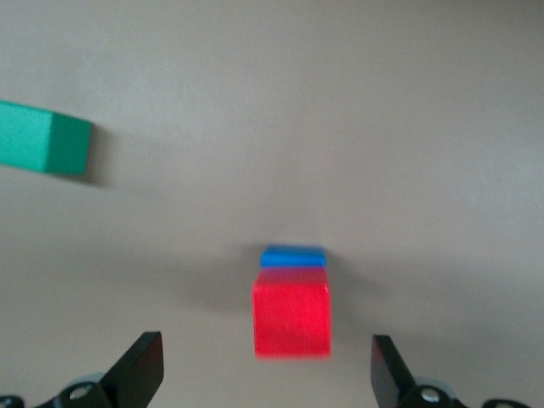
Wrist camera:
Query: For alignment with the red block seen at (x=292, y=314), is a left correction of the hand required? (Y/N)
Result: N
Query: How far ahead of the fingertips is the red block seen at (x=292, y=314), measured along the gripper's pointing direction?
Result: 2.0 in
